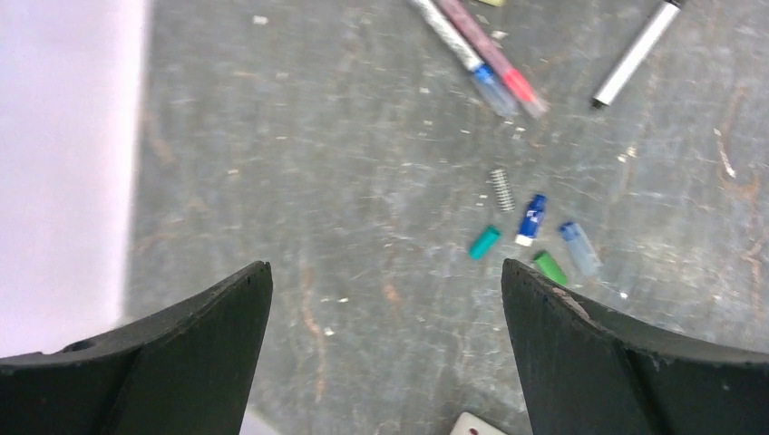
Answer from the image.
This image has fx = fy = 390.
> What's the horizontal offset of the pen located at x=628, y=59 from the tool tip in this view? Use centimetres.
Right 16.3 cm
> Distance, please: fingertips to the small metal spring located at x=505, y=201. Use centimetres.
Roughly 20.0 cm
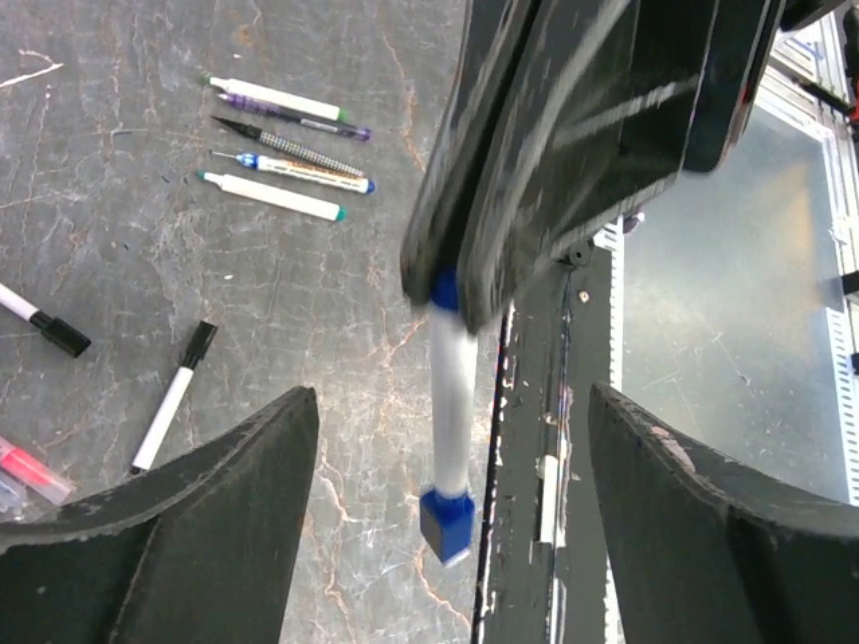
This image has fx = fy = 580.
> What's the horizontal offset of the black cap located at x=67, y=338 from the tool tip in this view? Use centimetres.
Left 23.4 cm
